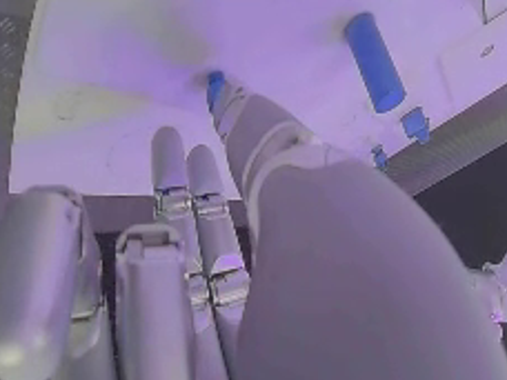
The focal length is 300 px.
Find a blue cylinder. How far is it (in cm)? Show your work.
Location: (372, 54)
Edges: (356, 17), (393, 108)
Apparent span = √((393 − 356)² + (108 − 17)²) = 98 px
True span ≈ 4.0 cm
Distance = focal length × true span / apparent span = 300 × 4.0 / 98 = 12.2 cm
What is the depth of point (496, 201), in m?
0.67
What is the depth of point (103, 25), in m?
0.09
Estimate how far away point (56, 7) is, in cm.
7.5
